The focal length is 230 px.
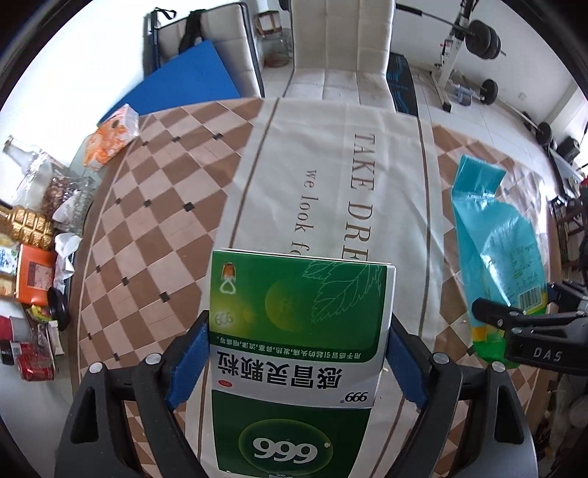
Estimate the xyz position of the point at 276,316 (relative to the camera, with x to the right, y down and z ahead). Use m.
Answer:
(-0.008, 0.030, 0.095)

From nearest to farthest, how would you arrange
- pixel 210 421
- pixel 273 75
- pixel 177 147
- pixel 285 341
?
pixel 285 341 → pixel 210 421 → pixel 177 147 → pixel 273 75

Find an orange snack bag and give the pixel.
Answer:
(110, 140)

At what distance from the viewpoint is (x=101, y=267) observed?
0.867 feet

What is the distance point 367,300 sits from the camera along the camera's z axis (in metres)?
0.093

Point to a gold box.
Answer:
[29,224]

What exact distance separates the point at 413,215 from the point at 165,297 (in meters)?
0.319

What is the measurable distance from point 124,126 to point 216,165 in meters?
0.270

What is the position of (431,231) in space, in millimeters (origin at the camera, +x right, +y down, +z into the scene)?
(163, -19, 232)

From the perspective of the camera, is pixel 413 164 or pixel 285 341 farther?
pixel 413 164

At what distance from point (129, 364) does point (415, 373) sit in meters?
0.344

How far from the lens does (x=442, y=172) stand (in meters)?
0.250

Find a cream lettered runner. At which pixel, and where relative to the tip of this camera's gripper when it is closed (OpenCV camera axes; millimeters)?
[331,166], offset (45, -137, 135)

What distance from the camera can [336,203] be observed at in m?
0.252

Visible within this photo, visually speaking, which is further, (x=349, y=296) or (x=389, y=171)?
(x=389, y=171)

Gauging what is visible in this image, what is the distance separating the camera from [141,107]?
19.33 inches

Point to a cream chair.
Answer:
(342,55)

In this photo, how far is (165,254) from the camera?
10.12 inches

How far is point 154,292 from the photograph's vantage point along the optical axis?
0.246 m

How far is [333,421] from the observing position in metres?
0.087

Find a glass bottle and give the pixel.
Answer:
[22,154]

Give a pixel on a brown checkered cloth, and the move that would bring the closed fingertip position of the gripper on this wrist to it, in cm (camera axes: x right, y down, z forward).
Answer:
(147, 221), offset (-21.4, -7.3, 14.3)

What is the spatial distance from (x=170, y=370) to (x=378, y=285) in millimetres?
91
